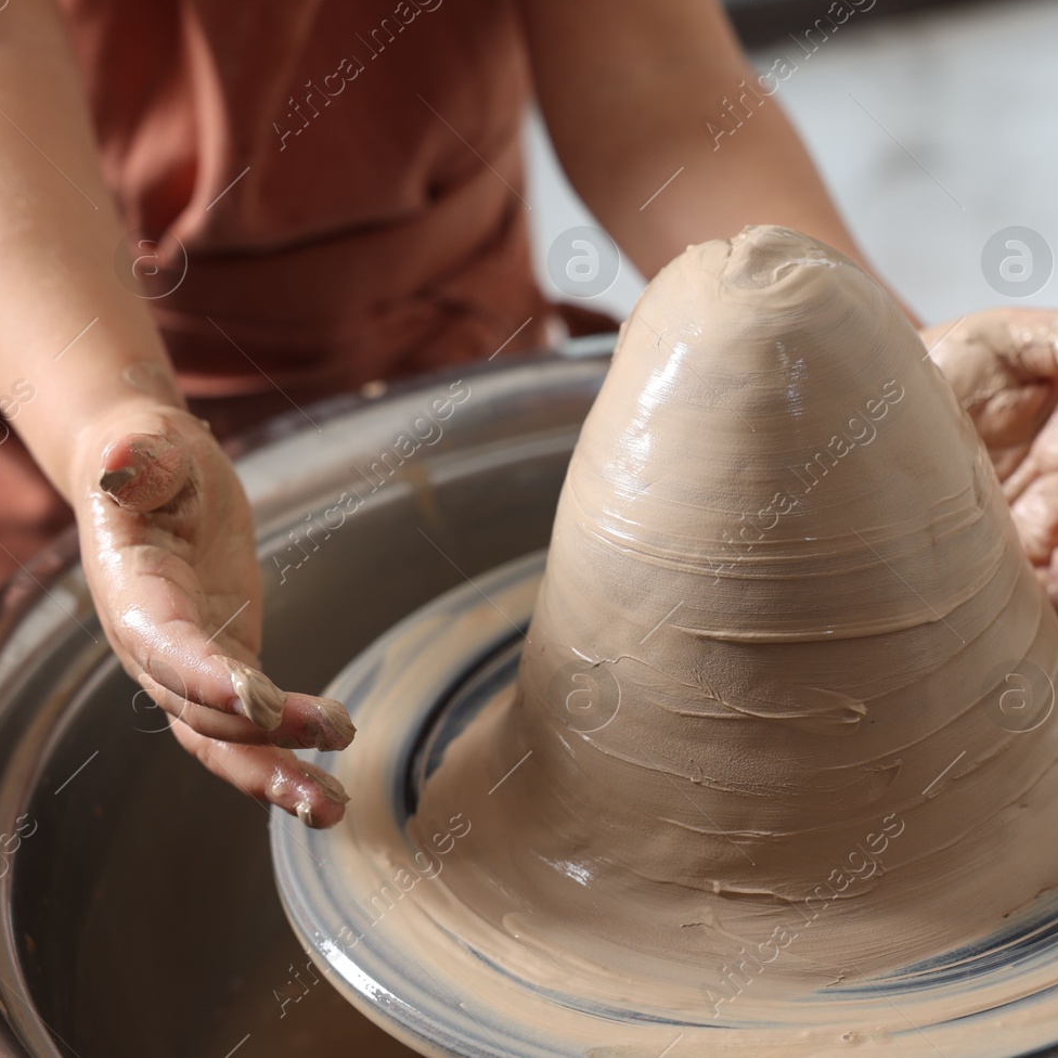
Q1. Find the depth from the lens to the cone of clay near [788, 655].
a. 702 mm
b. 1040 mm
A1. a

